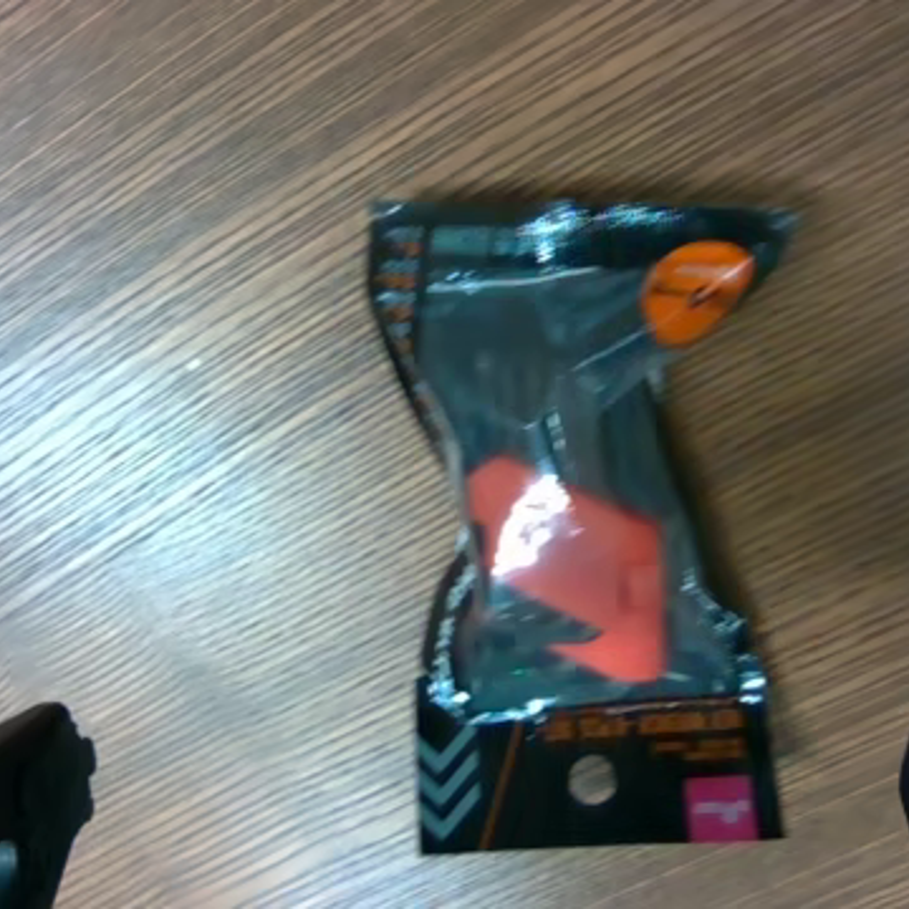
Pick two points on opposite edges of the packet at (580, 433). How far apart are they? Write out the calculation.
Real span ≈ 13.6 cm
Edge pixels: (580, 205), (580, 844)
Apparent span = 844 − 205 = 639 px
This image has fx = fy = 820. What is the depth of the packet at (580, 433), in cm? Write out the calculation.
Depth = focal length × real span ÷ apparent span = 820 × 13.6 ÷ 639 = 17.5 cm
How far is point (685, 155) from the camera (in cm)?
16.6
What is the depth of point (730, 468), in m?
0.180
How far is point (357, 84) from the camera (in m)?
0.166
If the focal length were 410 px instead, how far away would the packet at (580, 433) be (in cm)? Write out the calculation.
Depth = focal length × real span ÷ apparent span = 410 × 13.6 ÷ 639 = 8.7 cm
